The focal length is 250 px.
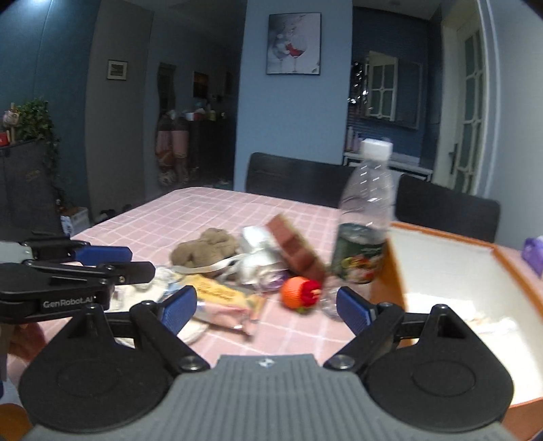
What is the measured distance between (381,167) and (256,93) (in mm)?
1996

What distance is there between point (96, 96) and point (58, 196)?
3.323 ft

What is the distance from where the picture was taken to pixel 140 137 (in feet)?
8.075

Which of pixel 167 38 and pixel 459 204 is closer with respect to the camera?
pixel 459 204

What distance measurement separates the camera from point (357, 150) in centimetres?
224.4

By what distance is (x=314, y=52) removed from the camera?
5.263 ft

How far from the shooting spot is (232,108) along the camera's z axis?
3.862m

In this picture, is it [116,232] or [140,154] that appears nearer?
[116,232]

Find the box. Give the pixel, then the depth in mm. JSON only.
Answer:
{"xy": [451, 271], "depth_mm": 317}

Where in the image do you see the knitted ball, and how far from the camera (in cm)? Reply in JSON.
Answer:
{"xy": [300, 293], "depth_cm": 30.6}

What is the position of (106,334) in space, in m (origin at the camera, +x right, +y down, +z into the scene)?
(-0.054, 0.035, 0.067)

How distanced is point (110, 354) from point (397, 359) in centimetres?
8.0

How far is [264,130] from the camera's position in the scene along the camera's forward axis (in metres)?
2.017

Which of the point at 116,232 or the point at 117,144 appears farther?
the point at 117,144

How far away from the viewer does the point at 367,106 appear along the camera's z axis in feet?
6.915

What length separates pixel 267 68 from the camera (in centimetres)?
178.2

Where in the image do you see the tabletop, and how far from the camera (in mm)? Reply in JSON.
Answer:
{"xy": [210, 210], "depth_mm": 646}

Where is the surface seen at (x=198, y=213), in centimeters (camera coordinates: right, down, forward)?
(-17.6, -4.0, 62.0)

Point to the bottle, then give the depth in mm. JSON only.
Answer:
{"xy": [365, 217], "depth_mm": 251}

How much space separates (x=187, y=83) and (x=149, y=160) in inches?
47.70

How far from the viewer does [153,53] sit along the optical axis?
2.150 m

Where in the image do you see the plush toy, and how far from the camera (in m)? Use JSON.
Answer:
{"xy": [204, 249], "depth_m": 0.353}
